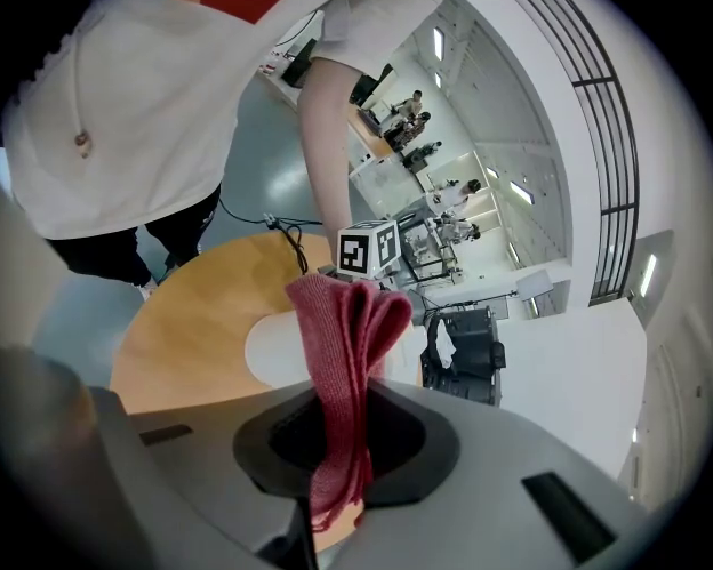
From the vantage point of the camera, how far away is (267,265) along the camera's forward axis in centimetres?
32.9

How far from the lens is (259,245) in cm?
32.6

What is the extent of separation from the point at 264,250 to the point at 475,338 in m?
2.57

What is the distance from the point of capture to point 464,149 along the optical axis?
456.3cm

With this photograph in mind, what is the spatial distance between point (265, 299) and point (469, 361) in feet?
7.90

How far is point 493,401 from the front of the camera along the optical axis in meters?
1.41

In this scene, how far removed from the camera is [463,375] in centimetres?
179.0

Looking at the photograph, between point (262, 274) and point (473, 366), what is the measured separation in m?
2.40

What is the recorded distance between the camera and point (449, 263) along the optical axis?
2494mm

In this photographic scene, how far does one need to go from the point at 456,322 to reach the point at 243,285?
274.3cm

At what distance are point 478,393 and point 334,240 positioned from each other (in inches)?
90.64

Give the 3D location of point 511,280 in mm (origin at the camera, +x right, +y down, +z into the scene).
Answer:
(2299, -88, 2100)

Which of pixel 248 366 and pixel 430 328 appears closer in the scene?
pixel 248 366

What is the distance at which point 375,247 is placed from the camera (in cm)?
21.7

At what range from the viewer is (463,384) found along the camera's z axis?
67.66 inches

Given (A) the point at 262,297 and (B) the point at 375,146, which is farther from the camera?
(B) the point at 375,146

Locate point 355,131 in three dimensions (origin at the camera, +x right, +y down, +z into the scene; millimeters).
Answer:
(9, -1847, 1712)

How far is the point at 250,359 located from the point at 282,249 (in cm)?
23.4

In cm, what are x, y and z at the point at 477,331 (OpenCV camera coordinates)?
(165.2, 62.5, 206.2)

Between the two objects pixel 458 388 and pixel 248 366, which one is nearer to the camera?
pixel 248 366

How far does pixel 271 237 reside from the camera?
1.145 ft
